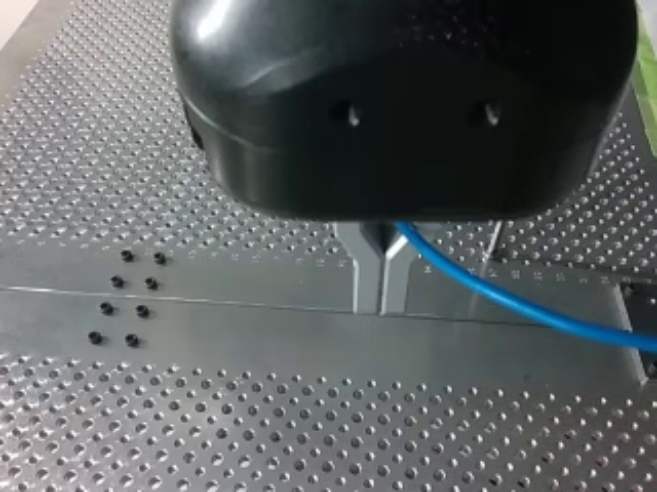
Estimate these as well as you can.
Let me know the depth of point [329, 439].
About 462 mm from the camera.
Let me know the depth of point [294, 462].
About 448 mm from the camera.
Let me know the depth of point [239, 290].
About 553 mm from the camera.
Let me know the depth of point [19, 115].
About 716 mm from the camera.
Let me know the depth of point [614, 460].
About 451 mm from the camera.
